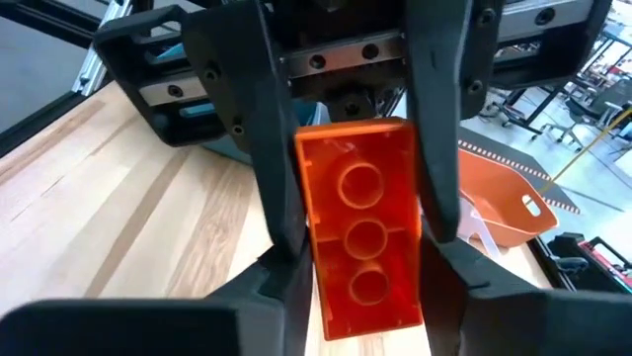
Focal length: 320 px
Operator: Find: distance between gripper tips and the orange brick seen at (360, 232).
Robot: approximately 1.8 cm
